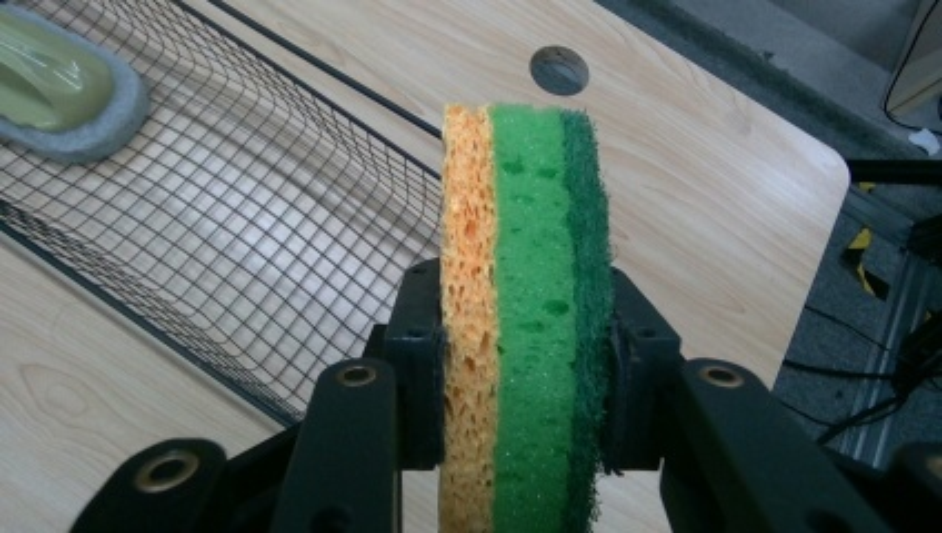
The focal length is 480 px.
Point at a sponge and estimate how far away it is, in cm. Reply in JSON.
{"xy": [525, 218], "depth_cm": 8.1}
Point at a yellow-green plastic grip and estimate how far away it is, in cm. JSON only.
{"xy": [56, 85], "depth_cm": 27.9}
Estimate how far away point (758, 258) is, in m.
0.358
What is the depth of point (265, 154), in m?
0.327
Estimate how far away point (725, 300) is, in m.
0.343
